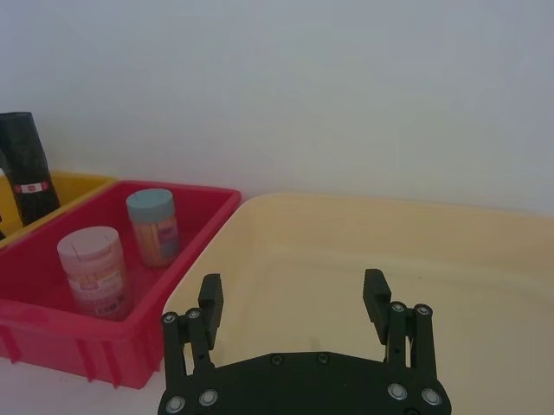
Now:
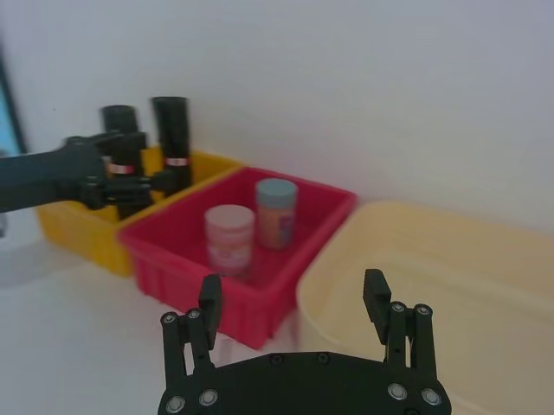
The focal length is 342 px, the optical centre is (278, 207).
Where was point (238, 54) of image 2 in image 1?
[83, 57]
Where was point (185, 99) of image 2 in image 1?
[29, 114]
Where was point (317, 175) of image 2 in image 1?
[197, 177]
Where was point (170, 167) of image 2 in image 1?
[24, 195]
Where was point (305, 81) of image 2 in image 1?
[163, 79]
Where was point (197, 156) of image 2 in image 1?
[60, 178]
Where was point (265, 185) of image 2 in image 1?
[134, 198]
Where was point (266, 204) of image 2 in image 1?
[136, 219]
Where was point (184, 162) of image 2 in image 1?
[41, 186]
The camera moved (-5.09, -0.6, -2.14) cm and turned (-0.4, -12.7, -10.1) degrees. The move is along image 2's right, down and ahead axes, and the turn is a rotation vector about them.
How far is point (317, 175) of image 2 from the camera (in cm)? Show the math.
Same point in image 1: (197, 177)
Lens distortion: small
With the camera's turn undone = (197, 177) rotated by (0.4, 12.7, 10.1) degrees = (280, 169)
Shift in x = 280 - 317 = -37 px
Pixels from centre = 280 - 278 = 2 px
Depth = (focal length × move right - pixels from centre × move ahead) / shift = (342 × (-5.09) - 2 × (-2.14)) / (-37) = (-1740.78 - (-4.28)) / (-37) = -1736.5 / (-37) = 46.9 cm
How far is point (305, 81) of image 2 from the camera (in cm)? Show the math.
Same point in image 1: (163, 79)
Lens distortion: small
With the camera's turn undone = (163, 79) rotated by (0.4, 12.7, 10.1) degrees = (265, 71)
Shift in x = 265 - 305 = -40 px
Pixels from centre = 265 - 278 = -13 px
Depth = (focal length × move right - pixels from centre × move ahead) / shift = (342 × (-5.09) - (-13) × (-2.14)) / (-40) = (-1740.78 - 27.82) / (-40) = -1768.6 / (-40) = 44.2 cm
